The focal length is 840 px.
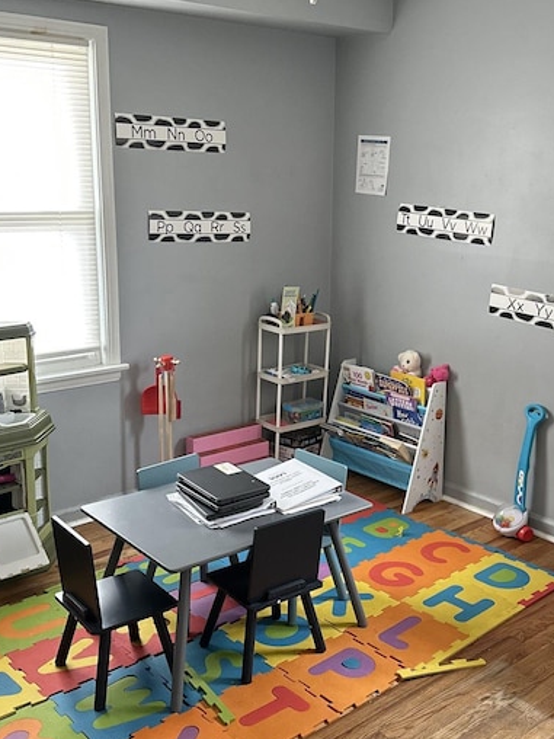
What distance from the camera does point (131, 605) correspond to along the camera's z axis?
281 cm

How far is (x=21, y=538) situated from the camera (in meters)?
3.61

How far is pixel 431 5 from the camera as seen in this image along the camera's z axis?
414cm

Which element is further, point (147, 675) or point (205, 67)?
point (205, 67)

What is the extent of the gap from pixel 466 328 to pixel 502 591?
136cm

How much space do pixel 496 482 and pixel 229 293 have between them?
173cm

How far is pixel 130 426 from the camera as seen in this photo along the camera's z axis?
170 inches

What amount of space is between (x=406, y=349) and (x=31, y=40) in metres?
2.40

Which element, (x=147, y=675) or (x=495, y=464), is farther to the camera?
(x=495, y=464)

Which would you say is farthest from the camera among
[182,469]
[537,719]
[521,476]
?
[521,476]

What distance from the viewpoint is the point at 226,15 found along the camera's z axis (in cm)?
397

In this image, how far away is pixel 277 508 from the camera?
2.95m

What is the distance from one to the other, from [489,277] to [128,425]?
6.42ft

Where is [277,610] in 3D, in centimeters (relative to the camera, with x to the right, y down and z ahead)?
(0, 94, 331)

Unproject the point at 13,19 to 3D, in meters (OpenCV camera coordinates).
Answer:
(-1.11, -1.48, 3.60)

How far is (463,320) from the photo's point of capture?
14.0 feet

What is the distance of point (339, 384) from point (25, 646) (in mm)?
2274

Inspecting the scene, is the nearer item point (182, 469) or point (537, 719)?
point (537, 719)

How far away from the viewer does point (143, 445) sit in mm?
4374

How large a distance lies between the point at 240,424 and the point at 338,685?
6.81ft

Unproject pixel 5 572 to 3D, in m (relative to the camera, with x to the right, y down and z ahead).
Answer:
(-1.10, 0.82, 3.50)

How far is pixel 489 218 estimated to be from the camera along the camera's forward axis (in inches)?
160

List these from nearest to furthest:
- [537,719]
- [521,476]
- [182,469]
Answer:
[537,719], [182,469], [521,476]
